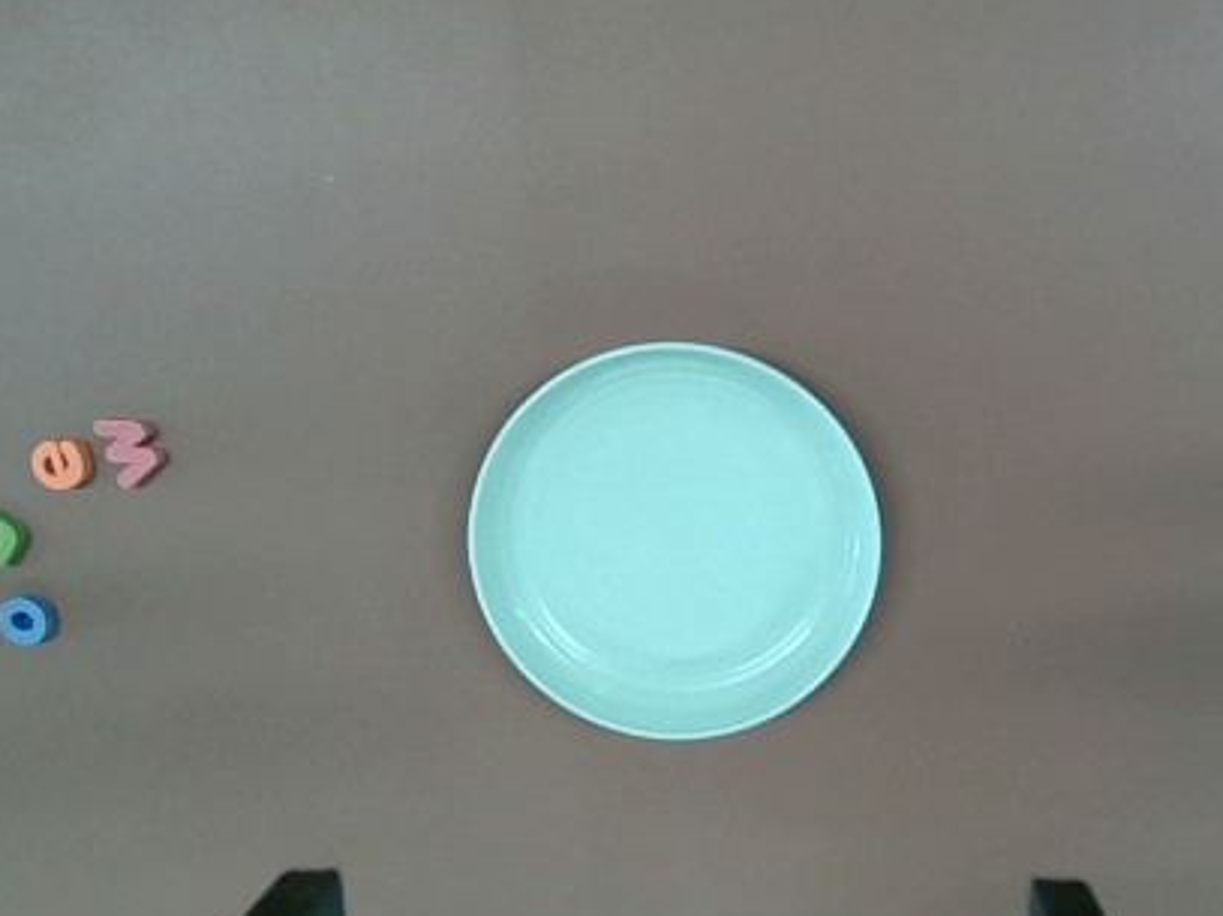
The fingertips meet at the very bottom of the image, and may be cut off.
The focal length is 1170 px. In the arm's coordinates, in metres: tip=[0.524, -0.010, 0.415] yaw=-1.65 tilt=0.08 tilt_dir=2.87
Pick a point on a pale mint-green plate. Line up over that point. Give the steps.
Pale mint-green plate: at (677, 515)
Spot straight below the gripper: (754, 444)
Offset right in the image: about -0.039 m
Offset up in the image: about -0.035 m
Image right, in the arm's axes = (cos(yaw), sin(yaw)) = (cos(-1.65), sin(-1.65)) = (-0.079, -0.997)
Image up, in the arm's axes = (-sin(yaw), cos(yaw)) = (0.997, -0.079)
Move = offset right * image right + offset up * image up = -0.039 * (-0.079, -0.997) + (-0.035) * (0.997, -0.079) = (-0.032, 0.042) m
Goal = tip + move = (0.524, -0.010) + (-0.032, 0.042) = (0.492, 0.032) m
Distance to move = sqrt((-0.032)^2 + 0.042^2) = 0.053 m
Lined up to begin with (within 0.02 m)? 0.053 >= 0.02, so no
